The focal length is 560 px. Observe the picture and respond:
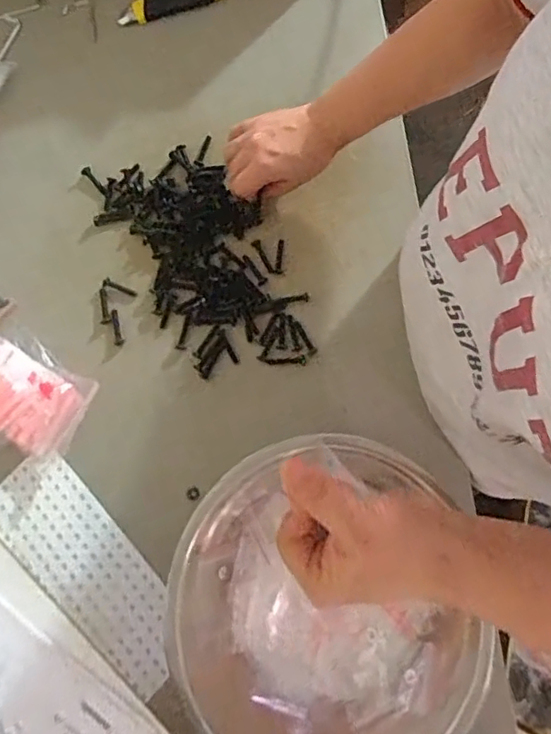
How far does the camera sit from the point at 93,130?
624mm

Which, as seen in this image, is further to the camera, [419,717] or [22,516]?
[22,516]

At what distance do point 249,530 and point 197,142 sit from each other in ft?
1.313

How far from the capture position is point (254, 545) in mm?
555

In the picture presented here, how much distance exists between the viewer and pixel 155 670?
22.98 inches

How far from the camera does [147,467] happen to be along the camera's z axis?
581 millimetres

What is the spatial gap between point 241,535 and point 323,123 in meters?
0.385

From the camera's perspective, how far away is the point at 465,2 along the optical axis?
1.253 feet

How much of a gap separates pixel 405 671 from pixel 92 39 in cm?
72.4

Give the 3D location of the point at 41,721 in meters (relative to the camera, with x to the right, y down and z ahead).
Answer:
(-0.159, 0.235, 0.495)

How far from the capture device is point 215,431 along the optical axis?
0.581 metres

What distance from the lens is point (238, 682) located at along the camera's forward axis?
0.588 m

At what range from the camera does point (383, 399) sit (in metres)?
0.563

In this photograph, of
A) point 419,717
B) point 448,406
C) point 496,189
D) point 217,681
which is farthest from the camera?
point 217,681

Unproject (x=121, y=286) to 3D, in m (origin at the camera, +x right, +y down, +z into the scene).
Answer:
(-0.158, -0.094, 0.606)

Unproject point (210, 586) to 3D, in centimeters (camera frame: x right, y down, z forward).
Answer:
(-5.0, 17.2, 54.8)

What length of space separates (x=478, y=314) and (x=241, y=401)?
0.949ft

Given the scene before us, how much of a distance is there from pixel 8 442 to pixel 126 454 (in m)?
0.117

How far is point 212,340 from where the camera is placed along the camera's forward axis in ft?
1.928

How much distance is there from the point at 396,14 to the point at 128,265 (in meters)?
0.766

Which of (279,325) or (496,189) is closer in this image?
(496,189)

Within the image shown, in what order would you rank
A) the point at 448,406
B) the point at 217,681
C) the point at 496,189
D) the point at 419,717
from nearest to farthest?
the point at 496,189
the point at 448,406
the point at 419,717
the point at 217,681
